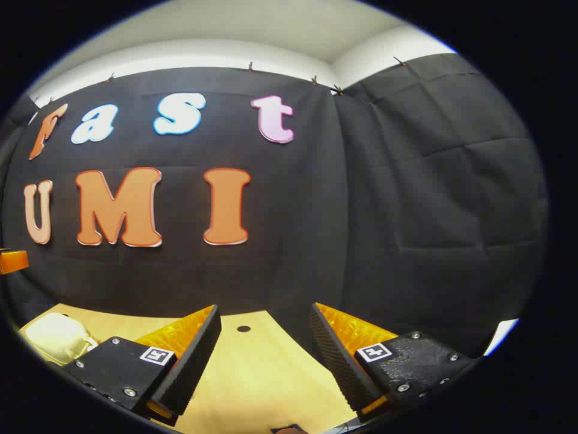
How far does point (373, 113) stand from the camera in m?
0.768

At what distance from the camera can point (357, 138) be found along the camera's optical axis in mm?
844

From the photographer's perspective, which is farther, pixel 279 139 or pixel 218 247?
pixel 279 139

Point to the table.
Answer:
(259, 374)

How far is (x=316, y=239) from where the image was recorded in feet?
2.706

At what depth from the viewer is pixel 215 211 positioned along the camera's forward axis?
66.4 centimetres

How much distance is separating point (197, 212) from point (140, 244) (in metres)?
0.252

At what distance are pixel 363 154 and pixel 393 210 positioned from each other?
0.322m

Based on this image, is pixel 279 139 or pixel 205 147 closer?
pixel 205 147

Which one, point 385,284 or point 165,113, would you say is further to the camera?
point 385,284

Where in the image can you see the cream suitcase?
(57, 343)

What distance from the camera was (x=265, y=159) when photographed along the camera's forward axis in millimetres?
765

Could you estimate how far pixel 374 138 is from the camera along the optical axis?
0.777 m

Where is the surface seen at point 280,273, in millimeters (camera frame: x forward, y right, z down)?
(810, -33, 282)

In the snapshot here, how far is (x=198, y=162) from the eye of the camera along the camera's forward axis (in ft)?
2.034

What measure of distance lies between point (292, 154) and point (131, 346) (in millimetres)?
884

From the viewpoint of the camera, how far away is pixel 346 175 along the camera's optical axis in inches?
34.58

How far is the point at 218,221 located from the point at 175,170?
0.877ft

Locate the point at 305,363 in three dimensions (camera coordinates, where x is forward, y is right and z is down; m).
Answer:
(0.419, 0.074, 0.493)
